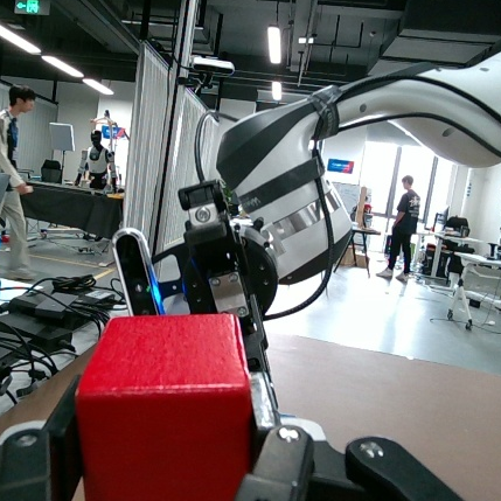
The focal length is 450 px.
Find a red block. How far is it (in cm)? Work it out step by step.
Position in the image: (164, 395)
Endpoints: (77, 407), (251, 407)
Apparent size = 251 - 77 = 174 px
True size ~ 4.8 cm
Distance from the camera = focal length * true size / apparent size = 450 * 4.8 / 174 = 12.4 cm
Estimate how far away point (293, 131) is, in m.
0.45
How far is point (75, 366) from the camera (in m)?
0.95
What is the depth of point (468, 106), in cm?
43.7
